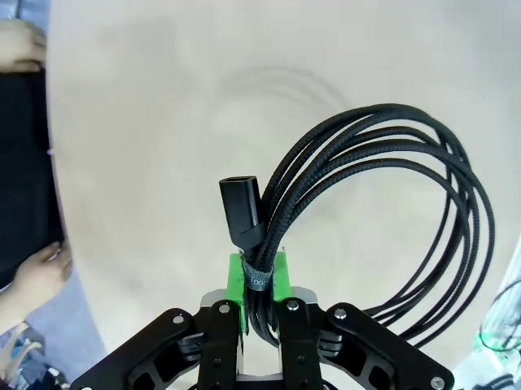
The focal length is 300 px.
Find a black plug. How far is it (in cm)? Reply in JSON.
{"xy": [240, 210], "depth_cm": 12.5}
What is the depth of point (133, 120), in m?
0.274
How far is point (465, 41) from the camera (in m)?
0.217
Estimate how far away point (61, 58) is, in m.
0.252
